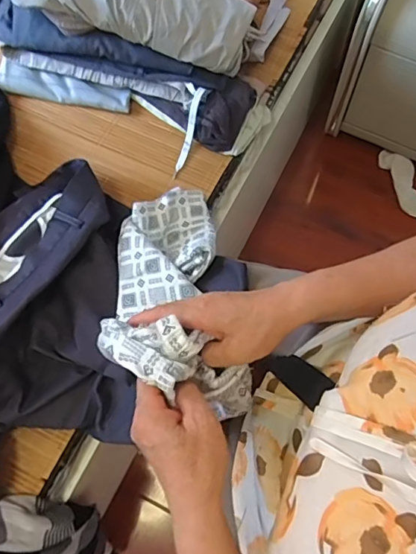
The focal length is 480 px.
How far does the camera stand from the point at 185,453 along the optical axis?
371 mm

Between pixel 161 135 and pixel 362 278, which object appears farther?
pixel 161 135

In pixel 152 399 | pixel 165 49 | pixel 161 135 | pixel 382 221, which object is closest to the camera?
pixel 152 399

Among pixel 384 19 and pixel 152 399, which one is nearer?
pixel 152 399

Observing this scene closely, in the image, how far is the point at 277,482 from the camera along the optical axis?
0.459m

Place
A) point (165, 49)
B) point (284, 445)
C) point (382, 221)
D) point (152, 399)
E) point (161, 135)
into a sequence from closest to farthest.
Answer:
point (152, 399)
point (284, 445)
point (165, 49)
point (161, 135)
point (382, 221)

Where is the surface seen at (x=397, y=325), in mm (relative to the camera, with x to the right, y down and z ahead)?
(142, 35, 356)

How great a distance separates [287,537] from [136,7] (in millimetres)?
719

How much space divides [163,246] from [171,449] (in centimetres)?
42.7

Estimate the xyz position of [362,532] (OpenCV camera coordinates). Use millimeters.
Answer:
(94, 153, 298)

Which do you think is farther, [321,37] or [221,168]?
[321,37]

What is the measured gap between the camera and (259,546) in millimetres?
487

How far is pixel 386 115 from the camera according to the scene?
1.052 metres

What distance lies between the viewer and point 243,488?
1.752 feet

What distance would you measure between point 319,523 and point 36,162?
722mm

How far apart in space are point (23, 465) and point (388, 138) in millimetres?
1029

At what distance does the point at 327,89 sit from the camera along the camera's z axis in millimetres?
1322

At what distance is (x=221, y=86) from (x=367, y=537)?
71.5 centimetres

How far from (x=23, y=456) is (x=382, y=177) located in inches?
40.52

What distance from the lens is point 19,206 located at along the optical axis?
72.8 centimetres

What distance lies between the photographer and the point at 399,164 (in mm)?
1228

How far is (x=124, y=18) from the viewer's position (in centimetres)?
72.5

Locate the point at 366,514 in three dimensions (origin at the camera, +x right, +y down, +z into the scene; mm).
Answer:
(99, 145, 303)
